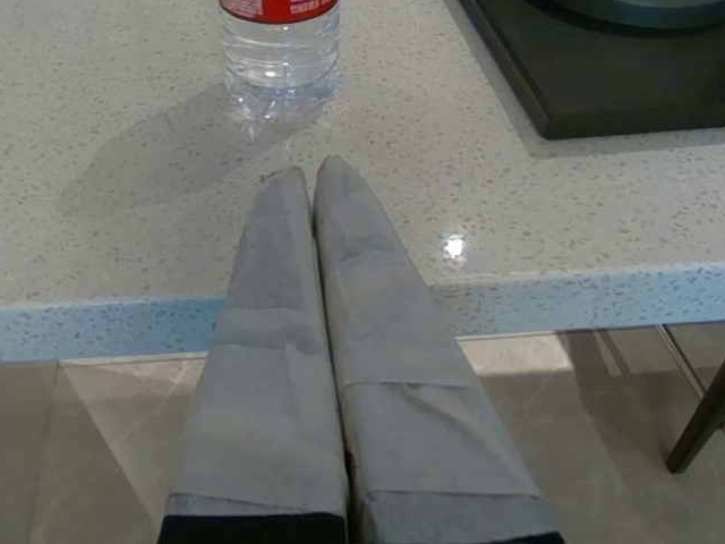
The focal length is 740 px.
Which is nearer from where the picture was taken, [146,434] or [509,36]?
[509,36]

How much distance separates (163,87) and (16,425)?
34.52 inches

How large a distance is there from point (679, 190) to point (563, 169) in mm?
54

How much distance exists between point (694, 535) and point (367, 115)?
1.093 metres

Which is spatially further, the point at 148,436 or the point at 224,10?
the point at 148,436

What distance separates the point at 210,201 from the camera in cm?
35.6

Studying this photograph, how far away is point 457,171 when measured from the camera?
1.258ft

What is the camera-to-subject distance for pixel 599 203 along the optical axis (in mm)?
374

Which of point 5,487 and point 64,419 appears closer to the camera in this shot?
point 5,487

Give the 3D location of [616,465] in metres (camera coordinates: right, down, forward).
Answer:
(0.412, 0.317, 1.317)

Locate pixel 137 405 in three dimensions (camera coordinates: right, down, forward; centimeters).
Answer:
(-42.3, 25.1, 136.2)

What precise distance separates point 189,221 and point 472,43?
229mm

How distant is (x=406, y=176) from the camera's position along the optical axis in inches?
14.88

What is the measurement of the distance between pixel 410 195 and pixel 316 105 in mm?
89

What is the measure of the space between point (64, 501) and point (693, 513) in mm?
1026

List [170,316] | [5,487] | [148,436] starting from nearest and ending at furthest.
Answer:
[170,316] < [5,487] < [148,436]

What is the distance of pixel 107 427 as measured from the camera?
132.9cm

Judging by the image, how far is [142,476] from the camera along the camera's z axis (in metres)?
1.279

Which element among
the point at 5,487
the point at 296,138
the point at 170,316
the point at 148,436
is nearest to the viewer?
the point at 170,316

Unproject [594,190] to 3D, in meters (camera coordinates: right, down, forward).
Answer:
(0.111, -0.040, 0.380)

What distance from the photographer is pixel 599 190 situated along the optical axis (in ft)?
1.249

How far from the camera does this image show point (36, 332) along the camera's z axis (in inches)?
12.38

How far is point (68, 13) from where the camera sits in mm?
477
